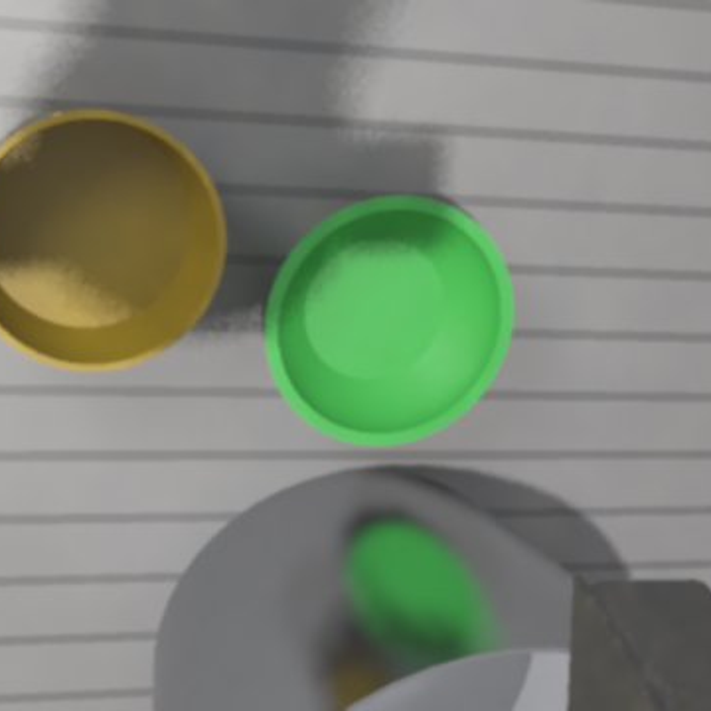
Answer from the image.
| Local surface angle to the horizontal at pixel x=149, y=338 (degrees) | 83 degrees |
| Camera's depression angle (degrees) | 66 degrees |
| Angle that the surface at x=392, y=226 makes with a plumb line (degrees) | 44 degrees |
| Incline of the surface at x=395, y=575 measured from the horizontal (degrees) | 88 degrees |
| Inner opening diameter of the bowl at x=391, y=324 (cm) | 7.7 cm |
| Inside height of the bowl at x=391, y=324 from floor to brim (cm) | 1.8 cm |
